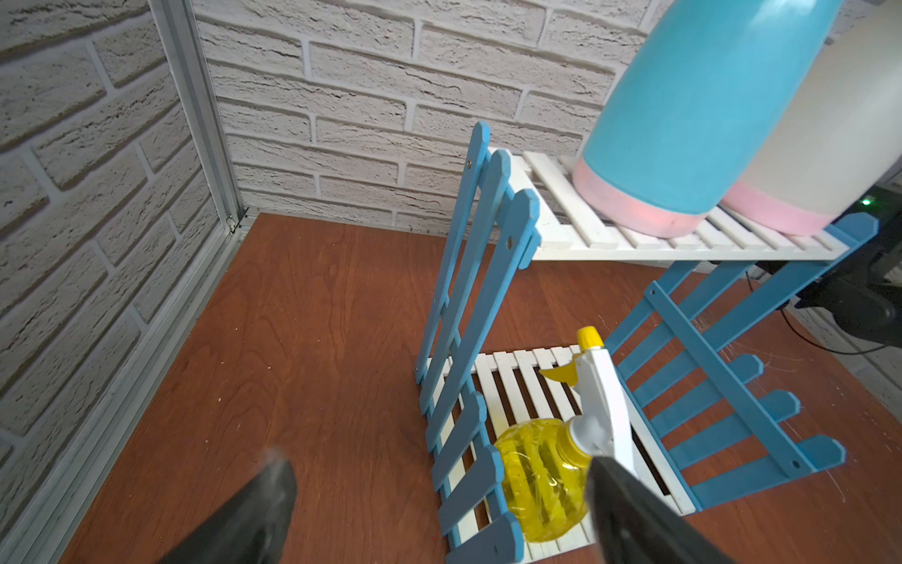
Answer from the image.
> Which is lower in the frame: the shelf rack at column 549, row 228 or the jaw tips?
The jaw tips.
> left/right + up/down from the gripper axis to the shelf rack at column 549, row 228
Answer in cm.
Right by 5.7 cm, up by 4.0 cm.
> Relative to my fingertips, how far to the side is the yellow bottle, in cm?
Right by 8.2 cm.
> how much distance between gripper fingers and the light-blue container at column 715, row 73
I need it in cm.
18.9 cm.
